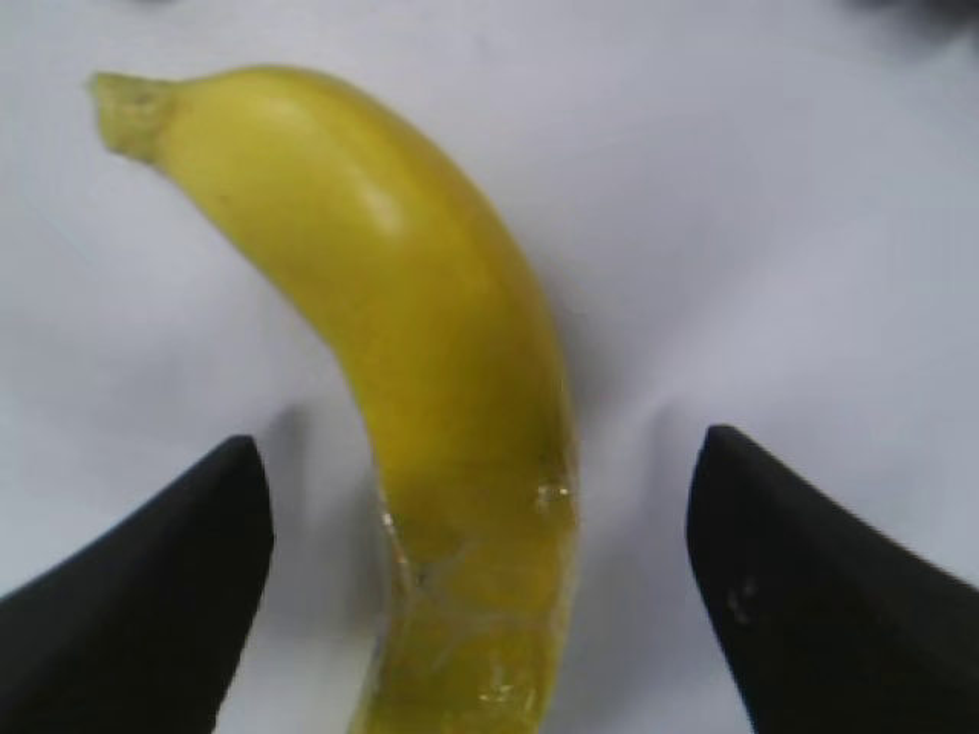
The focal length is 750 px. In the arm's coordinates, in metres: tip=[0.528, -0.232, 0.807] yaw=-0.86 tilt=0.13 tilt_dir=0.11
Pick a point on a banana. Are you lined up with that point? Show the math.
Banana: at (415, 352)
Where the gripper would land: (485, 496)
Offset right in the picture ≈ -0.010 m
Offset up in the picture ≈ 0.027 m
Picture right, in the arm's axes = (cos(yaw), sin(yaw)) = (cos(-0.86), sin(-0.86)) = (0.652, -0.758)
Picture up, in the arm's axes = (-sin(yaw), cos(yaw)) = (0.758, 0.652)
Move = offset right × picture right + offset up × picture up = -0.010 × (0.652, -0.758) + 0.027 × (0.758, 0.652) = (0.014, 0.025) m
Target = tip + move = (0.528, -0.232) + (0.014, 0.025) = (0.542, -0.207) m
Length of the move = √(0.014² + 0.025²) = 0.029 m
Lined up (within 0.02 m)? 0.029 ≥ 0.02, so no
